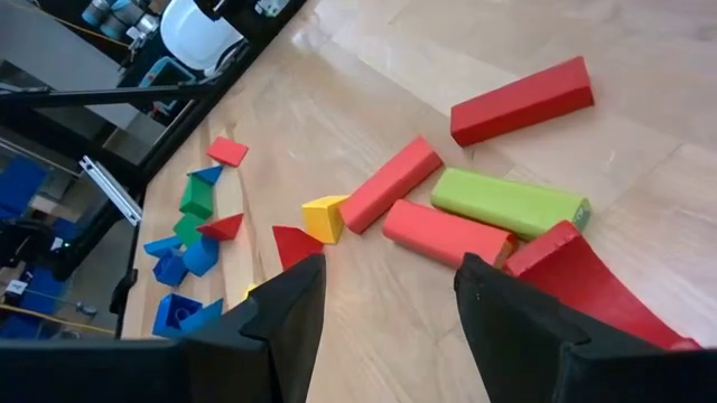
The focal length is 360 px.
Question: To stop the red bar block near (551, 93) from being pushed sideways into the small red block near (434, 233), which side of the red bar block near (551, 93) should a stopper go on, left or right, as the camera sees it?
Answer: left

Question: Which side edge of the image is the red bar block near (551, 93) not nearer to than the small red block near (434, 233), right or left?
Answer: left

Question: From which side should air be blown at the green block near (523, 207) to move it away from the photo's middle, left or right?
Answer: left

